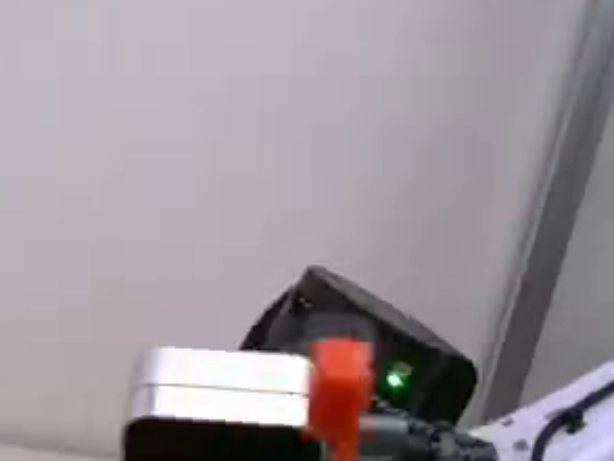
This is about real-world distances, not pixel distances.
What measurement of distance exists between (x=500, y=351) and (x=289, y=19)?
0.45 meters

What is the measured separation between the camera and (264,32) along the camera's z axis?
0.88m

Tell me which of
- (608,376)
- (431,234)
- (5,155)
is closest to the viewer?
(608,376)

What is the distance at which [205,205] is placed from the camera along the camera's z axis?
926 millimetres

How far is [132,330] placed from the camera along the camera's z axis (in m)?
0.95

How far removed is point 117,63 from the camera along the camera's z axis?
0.88 m

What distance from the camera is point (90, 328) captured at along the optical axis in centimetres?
94.9

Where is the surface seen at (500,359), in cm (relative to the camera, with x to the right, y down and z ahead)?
(22.2, 15.2, 97.1)

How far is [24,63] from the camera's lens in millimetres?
863

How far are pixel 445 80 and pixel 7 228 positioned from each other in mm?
517

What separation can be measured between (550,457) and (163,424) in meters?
0.22

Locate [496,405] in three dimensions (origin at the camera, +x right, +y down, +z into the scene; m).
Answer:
(0.221, 0.209, 0.985)

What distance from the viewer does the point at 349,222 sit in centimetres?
94.9

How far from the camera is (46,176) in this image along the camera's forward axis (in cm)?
89.7

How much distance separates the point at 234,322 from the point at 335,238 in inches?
6.04

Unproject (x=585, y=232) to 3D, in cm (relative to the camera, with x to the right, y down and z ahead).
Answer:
(31.0, 0.4, 95.8)

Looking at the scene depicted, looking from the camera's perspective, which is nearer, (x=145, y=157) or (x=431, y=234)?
(x=145, y=157)

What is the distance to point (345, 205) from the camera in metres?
0.94

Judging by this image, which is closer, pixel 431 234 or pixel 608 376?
pixel 608 376

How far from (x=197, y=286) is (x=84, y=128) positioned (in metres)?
0.22

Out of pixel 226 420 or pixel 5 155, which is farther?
pixel 5 155

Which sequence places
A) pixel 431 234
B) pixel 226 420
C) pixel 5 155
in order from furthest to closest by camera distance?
pixel 431 234, pixel 5 155, pixel 226 420

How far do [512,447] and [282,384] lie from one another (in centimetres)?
19.7
